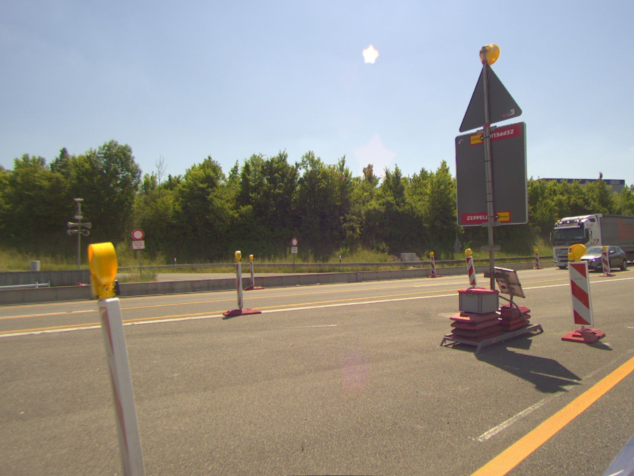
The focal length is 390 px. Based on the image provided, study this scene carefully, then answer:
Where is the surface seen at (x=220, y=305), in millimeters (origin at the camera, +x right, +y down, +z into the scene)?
(-2805, 1888, 11626)

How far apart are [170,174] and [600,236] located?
151 feet

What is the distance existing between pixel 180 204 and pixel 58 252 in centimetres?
1152

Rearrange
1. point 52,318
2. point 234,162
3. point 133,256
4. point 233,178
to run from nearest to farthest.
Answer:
1. point 52,318
2. point 133,256
3. point 234,162
4. point 233,178

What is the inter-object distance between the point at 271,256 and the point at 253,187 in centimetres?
1054

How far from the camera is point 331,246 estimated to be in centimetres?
4031

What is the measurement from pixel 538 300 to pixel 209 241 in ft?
115

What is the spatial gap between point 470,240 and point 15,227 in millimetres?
47203

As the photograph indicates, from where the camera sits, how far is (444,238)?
44666 mm

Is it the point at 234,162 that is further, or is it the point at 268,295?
the point at 234,162

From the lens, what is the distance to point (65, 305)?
13.2 m

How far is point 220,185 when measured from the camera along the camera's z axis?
44.5 m

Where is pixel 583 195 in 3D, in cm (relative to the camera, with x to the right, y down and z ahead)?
(4231, -643, 6059)

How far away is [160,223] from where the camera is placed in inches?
1644

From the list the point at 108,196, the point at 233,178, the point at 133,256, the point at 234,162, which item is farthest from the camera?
the point at 233,178

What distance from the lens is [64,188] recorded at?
40192 mm

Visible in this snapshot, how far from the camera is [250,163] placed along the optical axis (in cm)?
4589

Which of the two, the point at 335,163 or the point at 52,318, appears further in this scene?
the point at 335,163

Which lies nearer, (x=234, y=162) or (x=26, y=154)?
(x=26, y=154)

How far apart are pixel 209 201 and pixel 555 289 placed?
3484cm

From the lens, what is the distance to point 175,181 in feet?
166

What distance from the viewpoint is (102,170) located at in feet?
132

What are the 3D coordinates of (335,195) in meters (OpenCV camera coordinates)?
(2.11, -4.53, 43.54)
